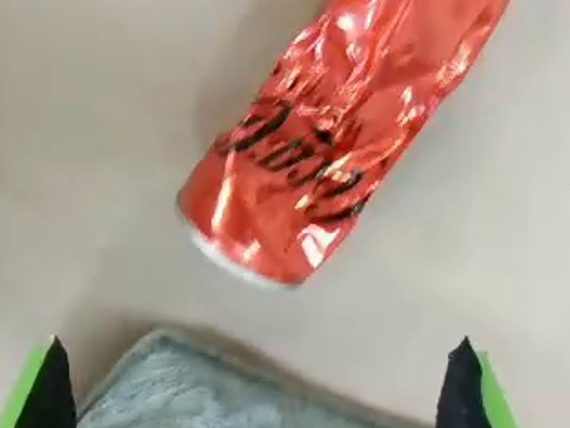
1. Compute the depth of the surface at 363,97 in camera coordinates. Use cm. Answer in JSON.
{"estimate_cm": 18.5}
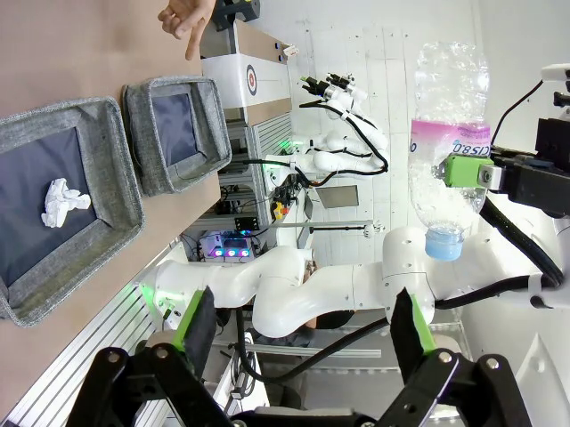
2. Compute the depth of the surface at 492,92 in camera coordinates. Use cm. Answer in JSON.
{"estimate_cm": 236.4}
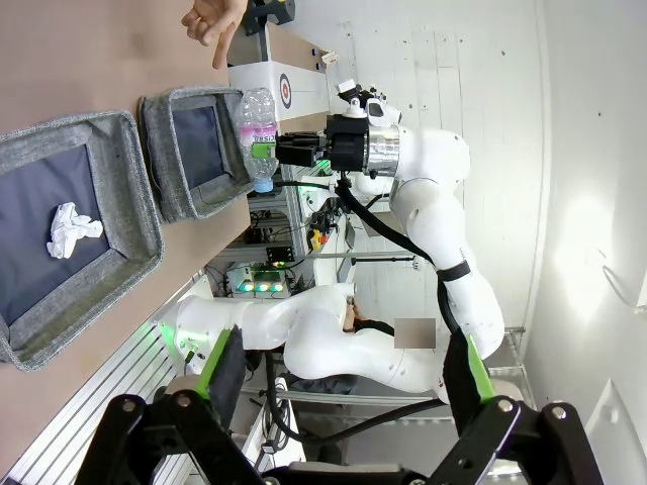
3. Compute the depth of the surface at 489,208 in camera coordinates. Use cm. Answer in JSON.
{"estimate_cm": 313.1}
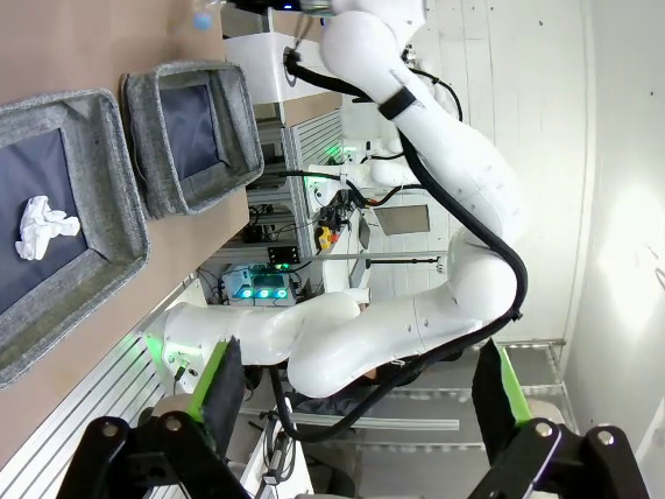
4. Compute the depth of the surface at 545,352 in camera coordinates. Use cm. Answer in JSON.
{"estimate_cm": 395.9}
